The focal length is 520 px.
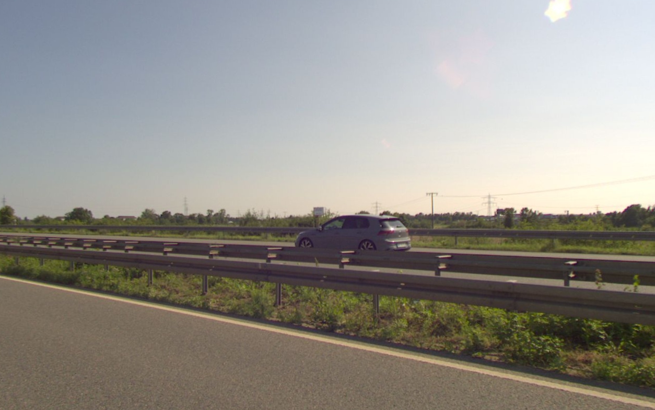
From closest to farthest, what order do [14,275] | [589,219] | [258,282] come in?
[258,282]
[14,275]
[589,219]

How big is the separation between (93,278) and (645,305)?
11.2 m

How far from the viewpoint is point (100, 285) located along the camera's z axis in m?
11.0

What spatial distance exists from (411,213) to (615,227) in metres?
11.1

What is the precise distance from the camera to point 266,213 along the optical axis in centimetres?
3695

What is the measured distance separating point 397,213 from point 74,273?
919cm

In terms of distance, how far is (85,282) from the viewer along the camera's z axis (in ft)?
37.6

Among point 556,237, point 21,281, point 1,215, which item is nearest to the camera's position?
point 21,281

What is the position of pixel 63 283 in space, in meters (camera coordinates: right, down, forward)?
(-6.10, 1.77, 11.88)

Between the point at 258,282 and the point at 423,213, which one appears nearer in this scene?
the point at 258,282

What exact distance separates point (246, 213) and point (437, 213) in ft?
79.5

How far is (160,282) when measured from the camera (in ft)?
37.5

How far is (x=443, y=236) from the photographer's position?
15.0 meters

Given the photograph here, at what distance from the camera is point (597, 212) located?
25259 mm

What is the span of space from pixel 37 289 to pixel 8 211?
67696 mm

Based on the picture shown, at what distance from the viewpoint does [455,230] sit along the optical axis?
1519cm

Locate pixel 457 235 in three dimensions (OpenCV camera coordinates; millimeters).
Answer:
(3782, 871, 15353)

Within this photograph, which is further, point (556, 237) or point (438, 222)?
point (556, 237)

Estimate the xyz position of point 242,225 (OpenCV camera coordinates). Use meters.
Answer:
(-6.16, 1.47, 37.63)

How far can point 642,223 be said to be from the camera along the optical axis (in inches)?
854

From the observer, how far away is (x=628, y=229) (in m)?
18.4

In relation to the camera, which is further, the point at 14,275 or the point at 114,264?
the point at 14,275

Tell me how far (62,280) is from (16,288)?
1314 mm
